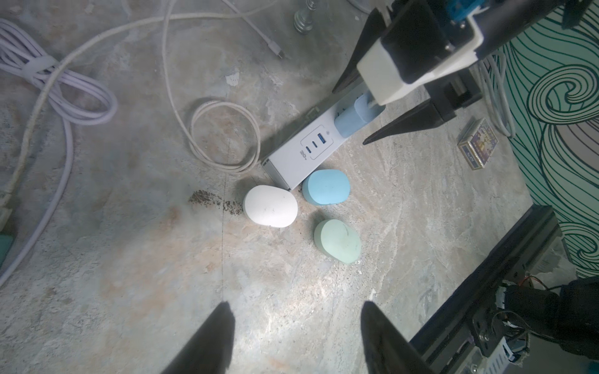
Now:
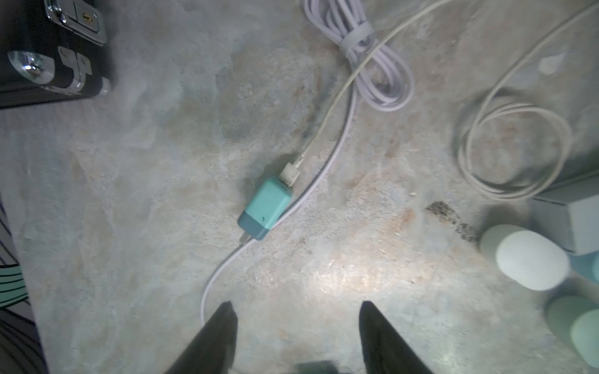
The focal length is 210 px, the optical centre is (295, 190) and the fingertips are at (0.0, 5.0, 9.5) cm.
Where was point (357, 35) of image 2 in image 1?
[35, 65]
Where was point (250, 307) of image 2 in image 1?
out of view
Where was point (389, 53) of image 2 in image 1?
[85, 79]
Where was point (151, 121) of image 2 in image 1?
out of view
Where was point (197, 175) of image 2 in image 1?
out of view
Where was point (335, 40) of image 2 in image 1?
[16, 73]
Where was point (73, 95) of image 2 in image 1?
out of view
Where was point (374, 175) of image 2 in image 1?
[123, 188]
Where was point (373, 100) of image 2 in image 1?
[80, 119]
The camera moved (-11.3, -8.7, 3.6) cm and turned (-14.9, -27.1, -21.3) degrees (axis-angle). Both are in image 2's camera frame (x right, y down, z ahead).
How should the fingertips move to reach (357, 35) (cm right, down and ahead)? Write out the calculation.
Match in image 1: (35, 65)
Lens distortion: small
Without the rotation = (35, 65) rotated by (14.9, 27.1, 21.3) degrees = (228, -28)
Shift in x = 228 − 357 = -129 px
Pixels from centre = 228 − 295 = -67 px
Depth = (focal length × move right − pixels from centre × move ahead) / shift = (210 × (-11.3) − (-67) × 3.6) / (-129) = (-2373 − (-241.2)) / (-129) = -2131.8 / (-129) = 16.5 cm
Right of the camera ≈ 4.9 cm
Down from the camera ≈ -11.4 cm
Offset = (right, down, depth) − fingertips = (4.9, -11.4, 16.5) − (0.0, 5.0, 9.5) = (4.9, -16.4, 7.0) cm
Would closing now pinch that exact spot? no
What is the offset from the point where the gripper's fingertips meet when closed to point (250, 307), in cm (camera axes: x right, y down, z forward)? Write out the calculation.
Match in image 1: out of view, so can't triangulate
Depth by eye ≈ 23.9 cm
Right of the camera ≈ -5.1 cm
Down from the camera ≈ 12.4 cm
Offset = (right, down, depth) − fingertips = (-5.1, 12.4, 23.9) − (0.0, 5.0, 9.5) = (-5.1, 7.4, 14.4) cm
Would closing now pinch that exact spot? no
